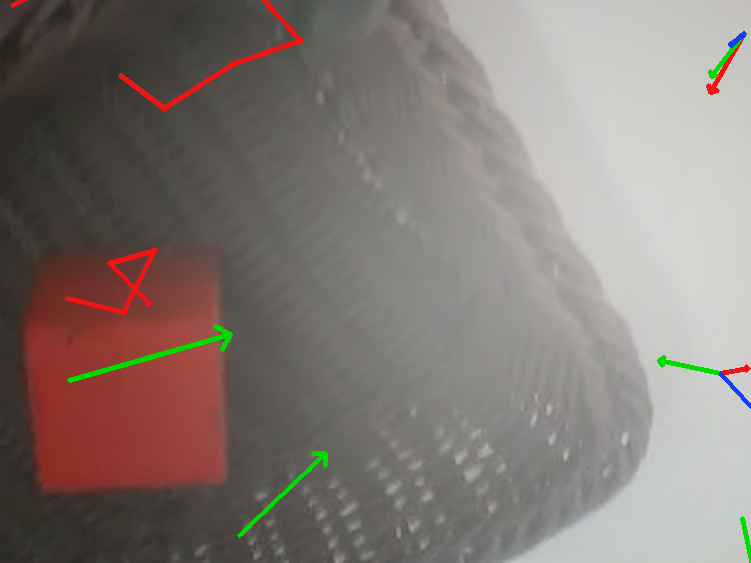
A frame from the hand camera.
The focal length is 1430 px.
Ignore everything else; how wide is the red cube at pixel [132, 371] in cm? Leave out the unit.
5.0
